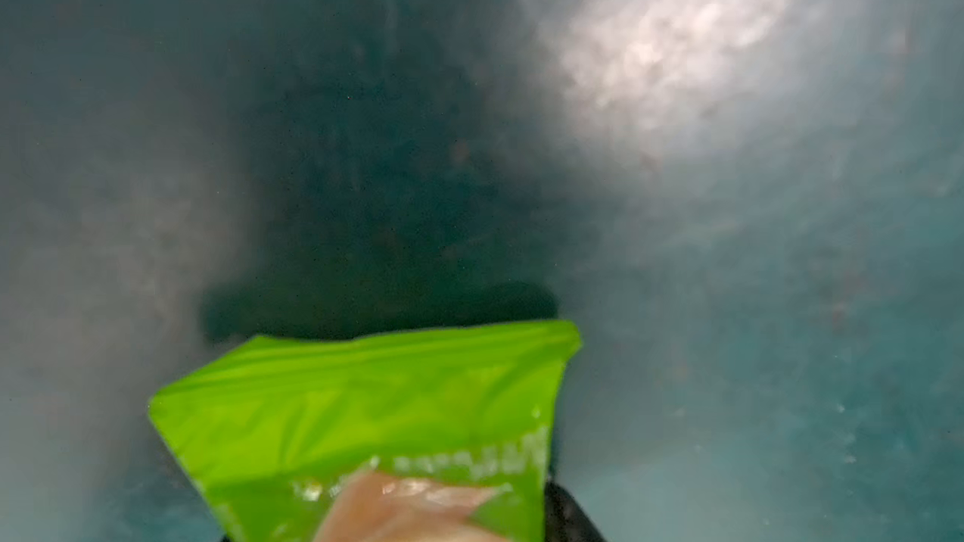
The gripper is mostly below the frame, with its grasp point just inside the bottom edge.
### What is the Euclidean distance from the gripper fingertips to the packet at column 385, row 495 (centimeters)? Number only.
3.7

